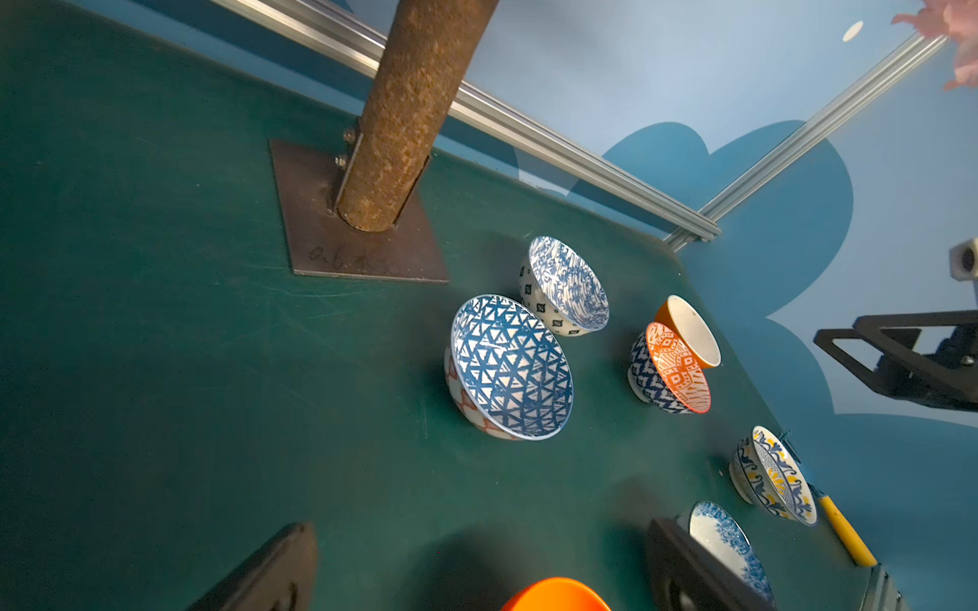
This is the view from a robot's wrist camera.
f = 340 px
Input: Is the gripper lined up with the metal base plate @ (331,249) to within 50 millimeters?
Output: no
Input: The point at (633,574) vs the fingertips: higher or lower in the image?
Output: lower
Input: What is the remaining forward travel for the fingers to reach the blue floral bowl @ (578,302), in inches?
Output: 12.3 inches
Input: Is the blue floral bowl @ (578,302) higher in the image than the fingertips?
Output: yes
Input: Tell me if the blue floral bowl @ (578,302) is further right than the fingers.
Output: yes
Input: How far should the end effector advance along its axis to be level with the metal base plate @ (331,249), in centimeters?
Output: 21.1 centimeters
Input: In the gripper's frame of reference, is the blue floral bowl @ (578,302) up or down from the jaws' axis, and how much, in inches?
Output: 2.8 inches down
